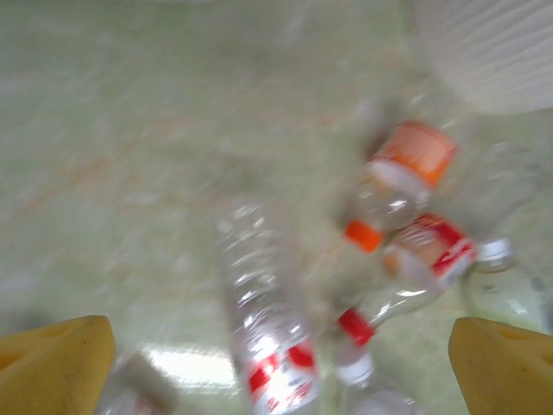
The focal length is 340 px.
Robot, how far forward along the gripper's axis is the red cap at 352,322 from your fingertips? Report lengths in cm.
13.4 centimeters from the fingertips.
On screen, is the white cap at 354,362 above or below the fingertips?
The white cap at 354,362 appears below the fingertips in the photo.
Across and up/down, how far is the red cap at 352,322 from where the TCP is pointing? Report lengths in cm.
Shift it 6.0 centimeters to the right and 15.0 centimeters down.
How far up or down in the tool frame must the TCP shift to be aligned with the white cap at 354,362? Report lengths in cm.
In the gripper's own frame, the vertical correction needed to align with the white cap at 354,362 is 17.5 centimeters down.
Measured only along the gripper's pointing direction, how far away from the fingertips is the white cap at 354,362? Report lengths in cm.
Something like 11.3 centimeters.
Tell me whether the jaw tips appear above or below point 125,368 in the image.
In the image, the jaw tips are above point 125,368.
